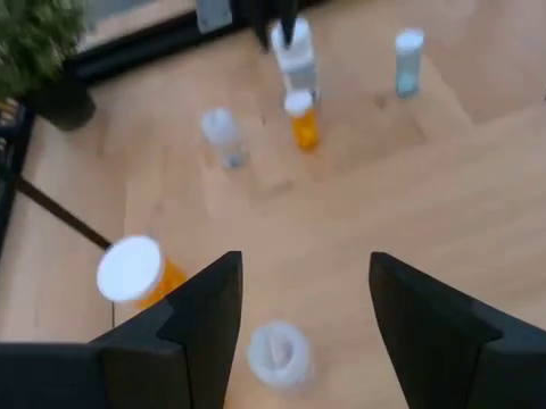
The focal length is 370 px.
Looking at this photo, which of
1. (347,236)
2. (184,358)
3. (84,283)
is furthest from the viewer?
(84,283)

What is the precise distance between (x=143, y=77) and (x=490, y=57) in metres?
0.448

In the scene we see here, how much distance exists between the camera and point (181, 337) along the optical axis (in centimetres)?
6.0

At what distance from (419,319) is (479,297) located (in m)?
0.196

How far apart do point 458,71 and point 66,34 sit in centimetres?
43.6

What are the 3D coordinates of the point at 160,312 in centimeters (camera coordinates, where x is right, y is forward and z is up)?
(-2.1, 6.8, -2.0)

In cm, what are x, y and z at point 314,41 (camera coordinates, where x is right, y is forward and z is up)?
(5.5, 48.7, 21.5)

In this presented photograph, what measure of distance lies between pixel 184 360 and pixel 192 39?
556 mm

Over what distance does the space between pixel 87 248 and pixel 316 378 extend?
289 mm

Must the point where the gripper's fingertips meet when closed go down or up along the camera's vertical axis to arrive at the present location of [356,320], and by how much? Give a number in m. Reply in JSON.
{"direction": "down", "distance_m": 0.059}

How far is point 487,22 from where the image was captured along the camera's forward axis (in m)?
0.430

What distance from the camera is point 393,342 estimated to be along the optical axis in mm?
89

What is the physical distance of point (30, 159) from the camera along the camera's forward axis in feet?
1.650

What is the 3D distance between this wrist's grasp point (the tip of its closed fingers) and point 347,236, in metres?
0.180

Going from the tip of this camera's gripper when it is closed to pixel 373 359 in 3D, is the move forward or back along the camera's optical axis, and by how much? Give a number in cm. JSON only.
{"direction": "forward", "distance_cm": 12.5}

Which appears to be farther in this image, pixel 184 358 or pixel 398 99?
pixel 398 99

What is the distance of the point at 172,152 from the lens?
0.442m

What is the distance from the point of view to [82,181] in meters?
0.455

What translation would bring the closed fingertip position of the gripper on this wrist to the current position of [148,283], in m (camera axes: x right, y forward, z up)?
(-0.087, 0.118, -0.029)

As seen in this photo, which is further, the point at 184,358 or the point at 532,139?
the point at 532,139

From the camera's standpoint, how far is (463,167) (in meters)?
0.289

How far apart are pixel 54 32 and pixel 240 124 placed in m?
0.224

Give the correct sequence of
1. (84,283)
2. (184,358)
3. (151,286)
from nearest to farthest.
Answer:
(184,358) → (151,286) → (84,283)

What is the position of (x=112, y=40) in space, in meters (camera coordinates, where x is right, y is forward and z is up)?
(-0.250, 0.569, 0.255)

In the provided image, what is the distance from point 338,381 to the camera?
23.3cm

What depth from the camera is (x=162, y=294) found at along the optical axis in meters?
0.246

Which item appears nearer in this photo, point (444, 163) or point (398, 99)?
point (444, 163)
